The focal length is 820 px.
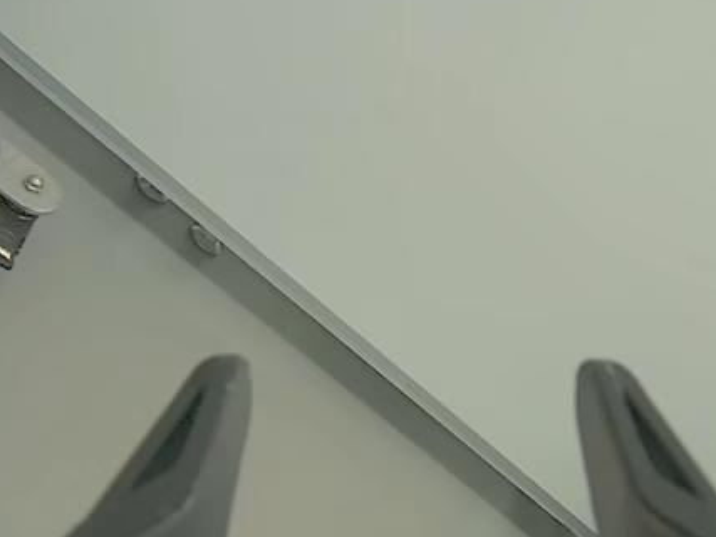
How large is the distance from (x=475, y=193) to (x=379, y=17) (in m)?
0.17

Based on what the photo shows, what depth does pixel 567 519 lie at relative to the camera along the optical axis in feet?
3.13

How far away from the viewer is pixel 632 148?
0.71 metres

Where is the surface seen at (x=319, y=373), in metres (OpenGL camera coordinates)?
(-0.043, -0.121, -0.935)

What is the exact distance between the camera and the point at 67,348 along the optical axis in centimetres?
71.2

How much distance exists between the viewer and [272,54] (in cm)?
73.4

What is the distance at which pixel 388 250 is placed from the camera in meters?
0.81

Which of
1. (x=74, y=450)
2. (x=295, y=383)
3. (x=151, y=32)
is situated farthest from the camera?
(x=295, y=383)

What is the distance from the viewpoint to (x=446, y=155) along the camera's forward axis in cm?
75.1

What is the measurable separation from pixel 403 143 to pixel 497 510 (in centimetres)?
51.0

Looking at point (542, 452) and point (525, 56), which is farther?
point (542, 452)

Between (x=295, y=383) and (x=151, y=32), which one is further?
(x=295, y=383)

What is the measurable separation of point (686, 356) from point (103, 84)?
61.6 centimetres

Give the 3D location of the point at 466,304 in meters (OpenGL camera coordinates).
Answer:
(0.111, -0.037, -0.826)

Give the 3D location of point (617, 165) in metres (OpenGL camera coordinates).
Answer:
(0.227, 0.089, -0.724)

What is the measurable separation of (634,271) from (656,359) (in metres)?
0.11

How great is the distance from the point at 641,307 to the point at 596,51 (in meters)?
0.25

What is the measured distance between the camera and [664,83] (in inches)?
26.85

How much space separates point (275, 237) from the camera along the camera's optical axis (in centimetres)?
82.4

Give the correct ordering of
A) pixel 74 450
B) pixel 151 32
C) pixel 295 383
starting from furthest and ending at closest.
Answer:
1. pixel 295 383
2. pixel 151 32
3. pixel 74 450

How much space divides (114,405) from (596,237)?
459 mm

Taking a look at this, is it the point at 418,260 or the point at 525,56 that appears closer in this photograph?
the point at 525,56

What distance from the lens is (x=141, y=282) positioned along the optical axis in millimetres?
823
